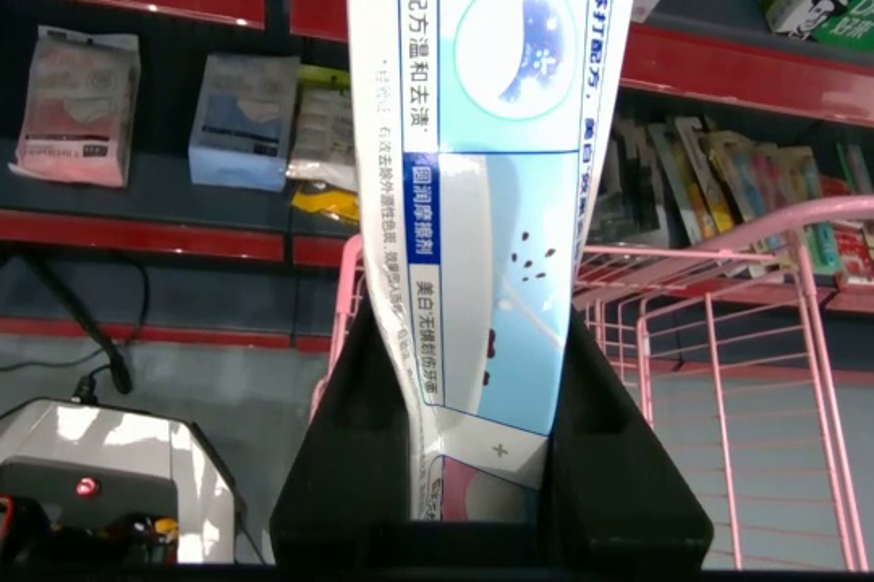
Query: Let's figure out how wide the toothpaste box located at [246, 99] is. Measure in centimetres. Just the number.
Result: 10.9
